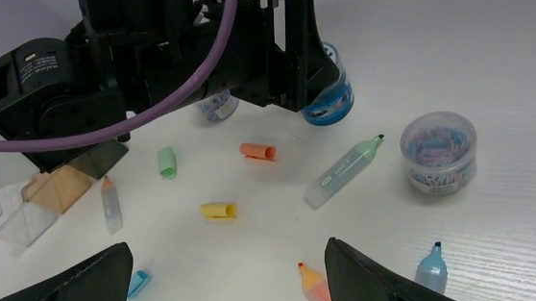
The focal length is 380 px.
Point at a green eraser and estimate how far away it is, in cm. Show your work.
Location: (167, 167)
Endpoints: (165, 147), (168, 178)
Apparent span = √((168 − 165)² + (178 − 147)²) = 31 px
True span ≈ 4.4 cm
Distance = focal length × true span / apparent span = 380 × 4.4 / 31 = 53.9 cm
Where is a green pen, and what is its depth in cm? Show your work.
Location: (361, 154)
Endpoints: (308, 202), (384, 135)
Apparent span = √((384 − 308)² + (202 − 135)²) = 101 px
True span ≈ 10.7 cm
Distance = focal length × true span / apparent span = 380 × 10.7 / 101 = 40.3 cm
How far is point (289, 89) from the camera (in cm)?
33.2
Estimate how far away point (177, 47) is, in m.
0.26
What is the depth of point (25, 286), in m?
0.59
